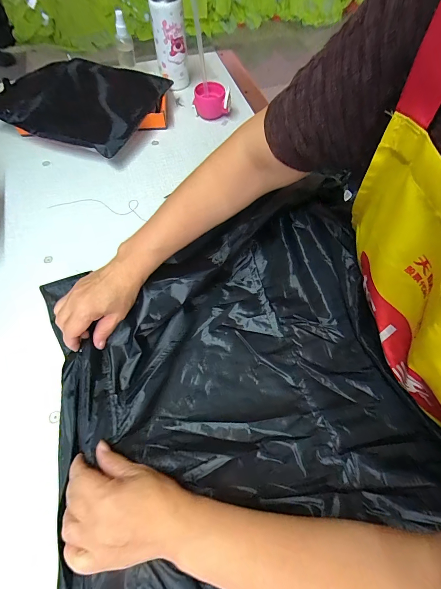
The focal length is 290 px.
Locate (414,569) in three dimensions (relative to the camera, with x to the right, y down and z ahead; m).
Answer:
(0.129, 0.183, 0.199)

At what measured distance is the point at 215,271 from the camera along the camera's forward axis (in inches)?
15.22

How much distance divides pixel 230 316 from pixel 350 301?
0.544ft

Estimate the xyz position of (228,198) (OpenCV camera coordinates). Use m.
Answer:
(0.010, -0.118, 0.350)

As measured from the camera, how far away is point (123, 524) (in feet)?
0.861

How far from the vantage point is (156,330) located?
394 mm

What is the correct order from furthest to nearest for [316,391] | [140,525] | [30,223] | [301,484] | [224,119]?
[224,119] > [30,223] > [316,391] > [301,484] > [140,525]

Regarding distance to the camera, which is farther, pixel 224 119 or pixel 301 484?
pixel 224 119

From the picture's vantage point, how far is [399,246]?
228 mm

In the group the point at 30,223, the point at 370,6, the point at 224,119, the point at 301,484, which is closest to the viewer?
the point at 370,6

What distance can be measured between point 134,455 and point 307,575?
194 mm

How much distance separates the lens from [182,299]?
0.381 m

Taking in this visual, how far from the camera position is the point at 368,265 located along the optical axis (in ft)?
0.901

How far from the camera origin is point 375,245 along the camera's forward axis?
25.3cm

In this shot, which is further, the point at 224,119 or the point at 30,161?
the point at 224,119

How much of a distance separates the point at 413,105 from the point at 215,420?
1.161 ft

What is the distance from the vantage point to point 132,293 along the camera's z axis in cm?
35.7

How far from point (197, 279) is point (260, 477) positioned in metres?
0.241

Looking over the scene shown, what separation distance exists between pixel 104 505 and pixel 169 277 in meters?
0.242

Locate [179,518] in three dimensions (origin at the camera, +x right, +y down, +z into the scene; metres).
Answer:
(-0.036, 0.196, 0.262)

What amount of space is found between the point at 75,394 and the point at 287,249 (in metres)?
0.354

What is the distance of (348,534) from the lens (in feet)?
0.751
